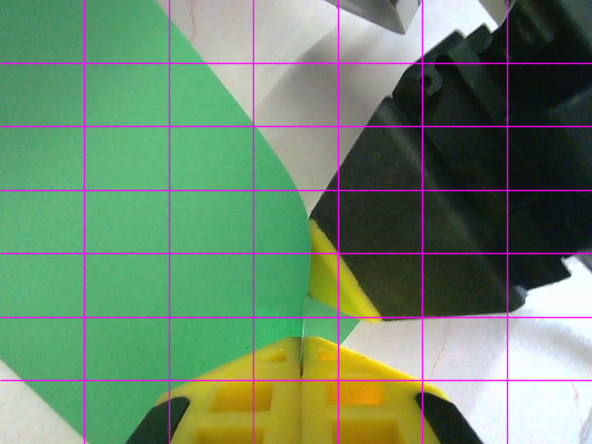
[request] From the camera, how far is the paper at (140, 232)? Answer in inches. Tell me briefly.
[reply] The paper at (140, 232) sits 4.7 inches from the camera.
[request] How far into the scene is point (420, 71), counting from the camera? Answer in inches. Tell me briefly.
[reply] Point (420, 71) sits 3.4 inches from the camera.
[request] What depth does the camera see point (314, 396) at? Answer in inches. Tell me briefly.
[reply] In camera coordinates, point (314, 396) has a depth of 2.5 inches.
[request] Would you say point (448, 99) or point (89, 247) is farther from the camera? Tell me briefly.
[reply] Of the pair point (448, 99) and point (89, 247), the one farther out is point (89, 247).
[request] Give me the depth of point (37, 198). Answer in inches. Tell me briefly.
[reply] The camera is separated from point (37, 198) by 4.4 inches.
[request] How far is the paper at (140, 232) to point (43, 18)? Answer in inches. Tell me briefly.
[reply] A string stretched from the paper at (140, 232) to point (43, 18) would measure 3.1 inches.
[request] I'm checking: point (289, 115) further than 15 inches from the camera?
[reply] no
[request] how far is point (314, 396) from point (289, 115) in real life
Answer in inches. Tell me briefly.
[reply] The distance of point (289, 115) from point (314, 396) is about 4.4 inches.
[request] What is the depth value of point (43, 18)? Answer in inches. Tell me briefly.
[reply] The estimated depth of point (43, 18) from the camera is 4.8 inches.
